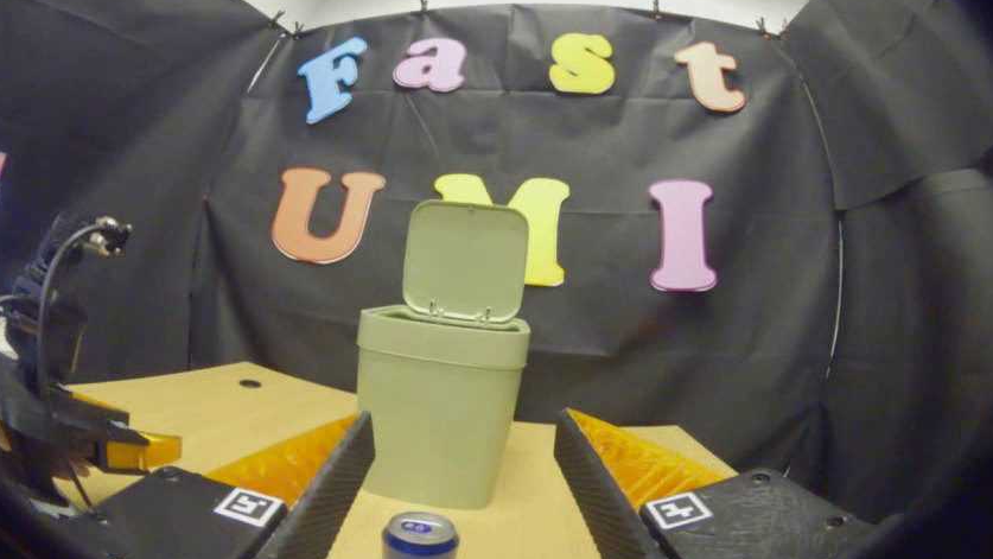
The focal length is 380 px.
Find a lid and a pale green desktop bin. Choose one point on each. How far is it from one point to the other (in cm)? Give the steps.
Lid: pixel (470, 237), depth ≈ 59.0 cm
Pale green desktop bin: pixel (444, 344), depth ≈ 40.0 cm
Difference in the image plane ≈ 14.2 cm
Depth difference = 59.0 - 40.0 = 19.0 cm
Total distance = √(difference in the image plane² + depth difference²) = √(14.2² + 19.0²) = 23.7 cm
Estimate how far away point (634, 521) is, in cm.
6.5
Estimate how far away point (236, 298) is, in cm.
95.2
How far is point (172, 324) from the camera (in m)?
0.843
